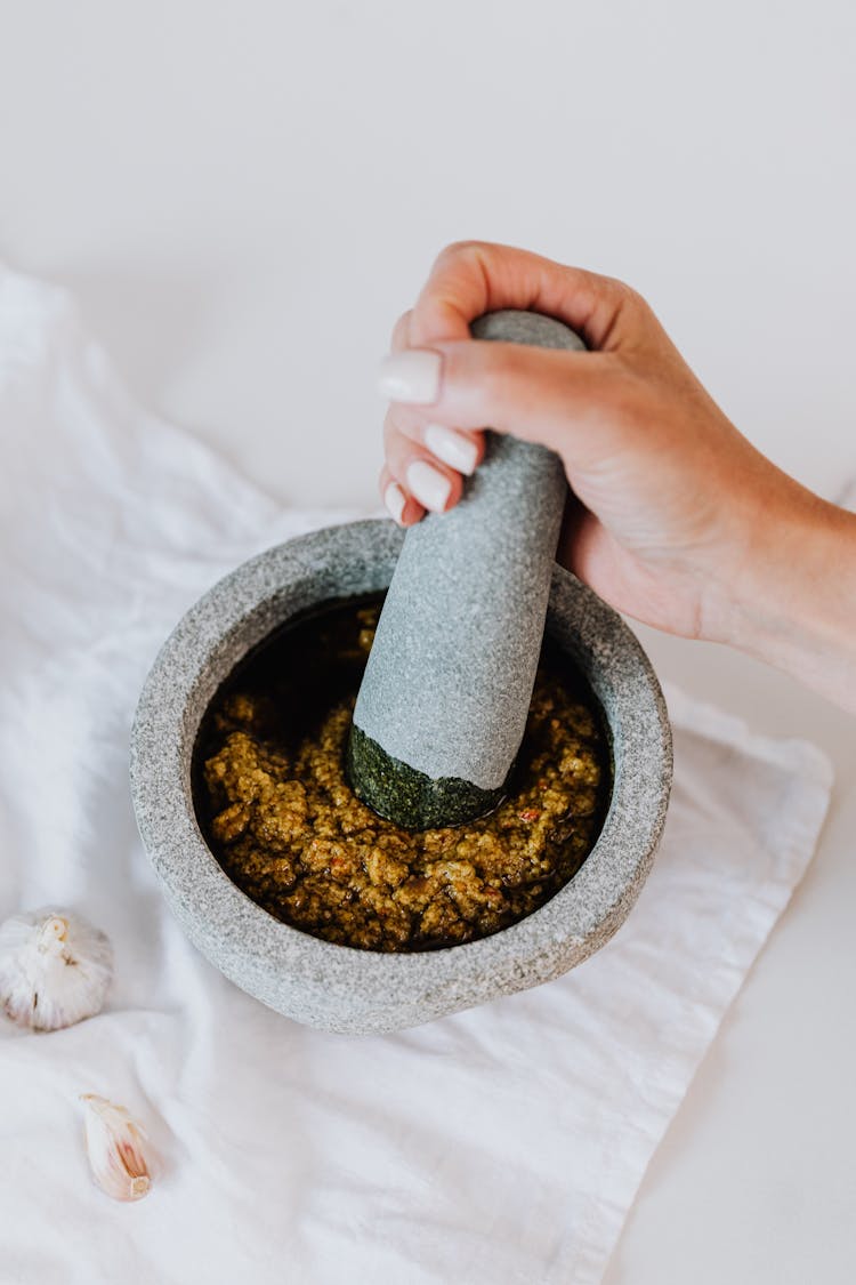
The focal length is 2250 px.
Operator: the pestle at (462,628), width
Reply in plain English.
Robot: Something like 4.6 cm.
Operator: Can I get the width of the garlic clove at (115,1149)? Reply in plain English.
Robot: It's about 1.8 cm across.
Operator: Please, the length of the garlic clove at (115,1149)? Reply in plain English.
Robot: Maybe 3.4 cm.
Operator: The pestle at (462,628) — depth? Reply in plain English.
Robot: The camera is 64.5 cm from the pestle at (462,628).
